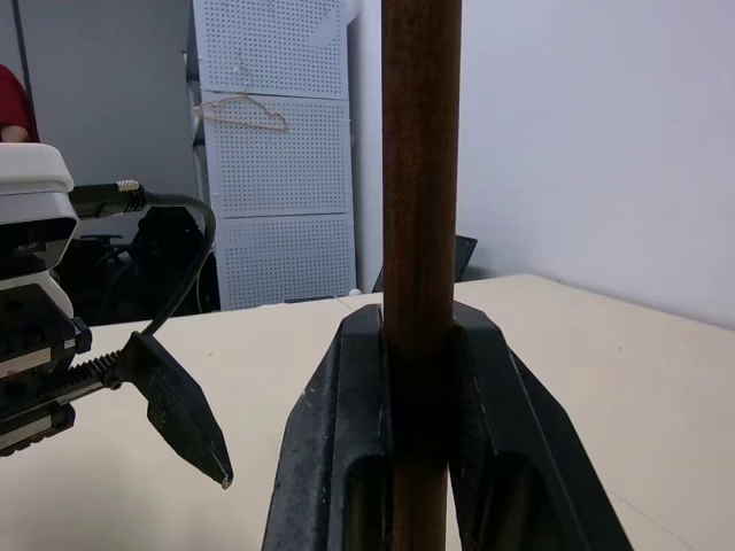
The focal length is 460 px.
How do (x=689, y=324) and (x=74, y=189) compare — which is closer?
(x=74, y=189)

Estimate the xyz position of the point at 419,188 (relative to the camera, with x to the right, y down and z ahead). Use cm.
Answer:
(0.9, -1.3, 7.1)

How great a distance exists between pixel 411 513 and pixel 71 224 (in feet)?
0.470

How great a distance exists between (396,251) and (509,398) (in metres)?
0.028

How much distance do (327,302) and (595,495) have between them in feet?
2.148

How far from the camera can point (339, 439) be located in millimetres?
61

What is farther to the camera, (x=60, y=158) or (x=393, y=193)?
(x=60, y=158)

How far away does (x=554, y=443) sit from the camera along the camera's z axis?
0.060 m

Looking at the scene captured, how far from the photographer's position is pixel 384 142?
0.238 feet

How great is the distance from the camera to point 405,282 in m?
0.073

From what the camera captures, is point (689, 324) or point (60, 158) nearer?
point (60, 158)

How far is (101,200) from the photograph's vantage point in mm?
170

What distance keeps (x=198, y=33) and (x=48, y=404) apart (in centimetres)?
114.1

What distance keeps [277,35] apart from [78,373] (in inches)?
46.11

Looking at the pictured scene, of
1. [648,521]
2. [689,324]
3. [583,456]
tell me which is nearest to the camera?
[583,456]

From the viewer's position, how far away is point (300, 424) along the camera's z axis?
0.212 ft

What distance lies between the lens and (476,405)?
6.4 centimetres

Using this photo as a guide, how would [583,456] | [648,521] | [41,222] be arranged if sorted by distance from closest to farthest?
[583,456] → [41,222] → [648,521]

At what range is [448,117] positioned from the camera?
70 mm

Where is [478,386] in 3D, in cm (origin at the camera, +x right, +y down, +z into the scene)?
(1.7, 1.6, 6.5)

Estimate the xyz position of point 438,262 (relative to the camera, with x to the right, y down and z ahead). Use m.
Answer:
(0.012, -0.002, 0.073)

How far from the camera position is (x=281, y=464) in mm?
61
